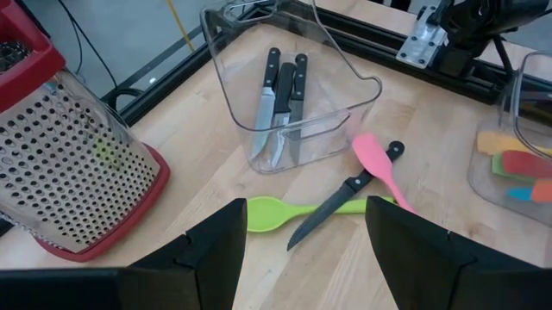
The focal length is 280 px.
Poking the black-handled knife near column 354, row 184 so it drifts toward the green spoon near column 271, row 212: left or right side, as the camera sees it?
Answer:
right
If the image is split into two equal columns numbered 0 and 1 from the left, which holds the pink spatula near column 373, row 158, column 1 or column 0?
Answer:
column 1
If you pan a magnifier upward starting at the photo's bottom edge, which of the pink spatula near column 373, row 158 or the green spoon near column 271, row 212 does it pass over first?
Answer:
the green spoon
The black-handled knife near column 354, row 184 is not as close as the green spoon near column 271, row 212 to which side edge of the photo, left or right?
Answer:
left
